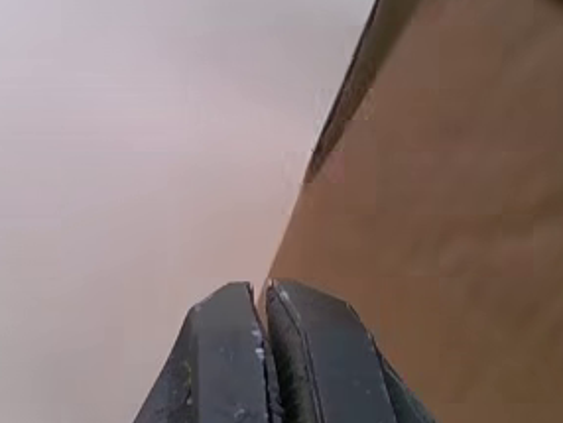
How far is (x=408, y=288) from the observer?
112 mm

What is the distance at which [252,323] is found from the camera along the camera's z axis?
0.257ft

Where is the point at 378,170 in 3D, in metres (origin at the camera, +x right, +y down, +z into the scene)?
(0.013, -0.006, 0.113)

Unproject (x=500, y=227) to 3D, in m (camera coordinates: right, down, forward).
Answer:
(0.029, 0.002, 0.108)

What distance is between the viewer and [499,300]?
109mm

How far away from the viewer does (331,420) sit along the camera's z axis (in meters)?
0.067

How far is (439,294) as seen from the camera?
0.111 metres

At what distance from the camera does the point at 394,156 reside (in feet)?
0.369

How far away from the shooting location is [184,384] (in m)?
0.071

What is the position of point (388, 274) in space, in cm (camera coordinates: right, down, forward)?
(1.5, 0.9, 11.3)

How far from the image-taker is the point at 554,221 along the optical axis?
0.347ft

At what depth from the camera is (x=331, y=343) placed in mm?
75
